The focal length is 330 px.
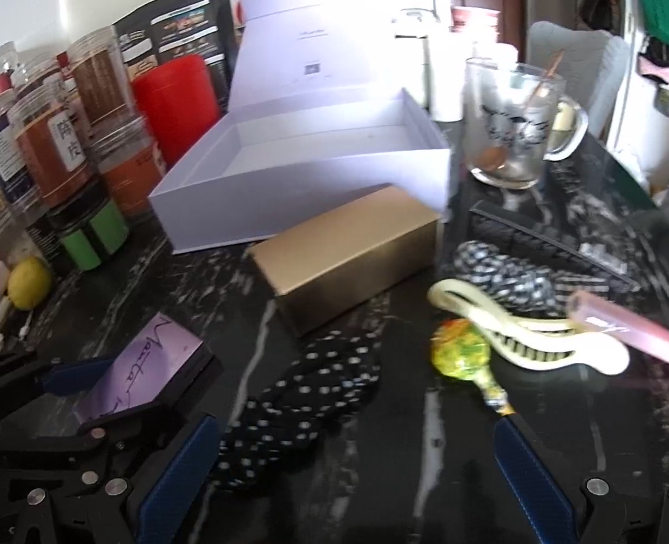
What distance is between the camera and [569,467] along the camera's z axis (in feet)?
0.196

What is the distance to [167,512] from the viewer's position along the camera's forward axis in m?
0.063

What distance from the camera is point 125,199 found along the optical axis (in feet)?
0.981

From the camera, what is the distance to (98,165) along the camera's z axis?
0.878ft

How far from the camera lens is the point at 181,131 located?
33.6 cm

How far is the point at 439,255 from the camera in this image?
0.210 meters

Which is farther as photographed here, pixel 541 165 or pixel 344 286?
pixel 541 165

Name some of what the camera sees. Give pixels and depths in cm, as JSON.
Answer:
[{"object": "cream hair clip", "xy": [526, 340], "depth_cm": 13.1}, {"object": "gold box", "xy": [348, 264], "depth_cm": 16.5}, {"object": "checked cloth", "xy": [515, 273], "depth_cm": 15.3}, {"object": "pink tube", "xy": [640, 335], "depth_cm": 11.3}, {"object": "polka-dot cloth", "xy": [299, 408], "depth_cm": 13.9}, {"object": "lollipop", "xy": [464, 362], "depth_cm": 13.1}]

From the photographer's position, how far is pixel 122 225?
290 millimetres

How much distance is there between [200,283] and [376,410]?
0.508ft

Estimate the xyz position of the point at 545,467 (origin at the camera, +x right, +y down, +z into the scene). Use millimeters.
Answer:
(55, 49, 63)

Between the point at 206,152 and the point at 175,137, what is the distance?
0.200 ft

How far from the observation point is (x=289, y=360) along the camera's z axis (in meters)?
0.168

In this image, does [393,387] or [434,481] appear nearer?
[434,481]

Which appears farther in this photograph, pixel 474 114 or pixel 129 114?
pixel 129 114

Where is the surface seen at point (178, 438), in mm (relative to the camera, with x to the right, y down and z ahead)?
(-49, 49, 84)

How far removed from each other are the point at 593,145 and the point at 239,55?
1.719ft

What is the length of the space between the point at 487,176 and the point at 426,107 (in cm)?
24.2
